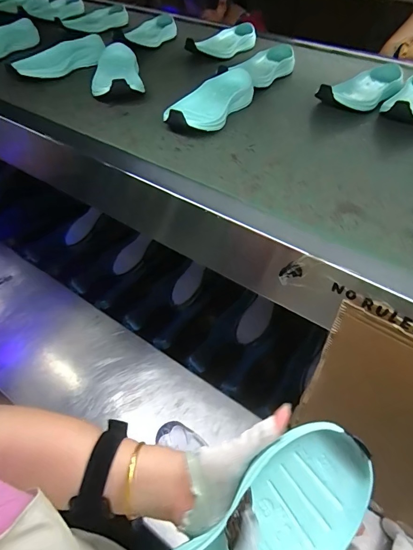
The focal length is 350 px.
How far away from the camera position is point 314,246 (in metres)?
0.365

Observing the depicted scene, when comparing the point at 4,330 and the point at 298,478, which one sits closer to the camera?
the point at 298,478

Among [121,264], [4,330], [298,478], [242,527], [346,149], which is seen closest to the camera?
[242,527]

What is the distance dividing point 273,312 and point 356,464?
1.704 feet

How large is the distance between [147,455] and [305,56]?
0.927m

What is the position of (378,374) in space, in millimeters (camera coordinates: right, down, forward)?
(195, 113, 397)

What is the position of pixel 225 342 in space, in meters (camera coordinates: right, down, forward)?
(0.045, 0.152, 0.803)

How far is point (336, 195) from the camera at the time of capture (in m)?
0.428

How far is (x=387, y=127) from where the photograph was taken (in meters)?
0.586

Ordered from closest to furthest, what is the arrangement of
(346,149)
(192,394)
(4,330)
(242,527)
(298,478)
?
(242,527), (298,478), (346,149), (192,394), (4,330)

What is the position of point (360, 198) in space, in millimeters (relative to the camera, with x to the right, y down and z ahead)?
(189, -94, 421)

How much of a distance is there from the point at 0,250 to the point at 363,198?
90.8cm

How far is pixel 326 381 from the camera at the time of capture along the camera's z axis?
443 millimetres

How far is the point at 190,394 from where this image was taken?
2.222ft

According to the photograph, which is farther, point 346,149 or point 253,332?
point 253,332

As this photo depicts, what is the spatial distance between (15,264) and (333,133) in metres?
0.800

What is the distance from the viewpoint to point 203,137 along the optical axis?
1.712 feet

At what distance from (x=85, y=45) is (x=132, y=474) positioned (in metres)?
0.768

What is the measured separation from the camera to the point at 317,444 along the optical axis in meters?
0.294

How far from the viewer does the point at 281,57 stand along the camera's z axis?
72.2 cm

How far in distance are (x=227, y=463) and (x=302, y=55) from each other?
0.915 m

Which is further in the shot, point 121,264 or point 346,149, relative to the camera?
point 121,264

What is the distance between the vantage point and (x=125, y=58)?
0.680 metres
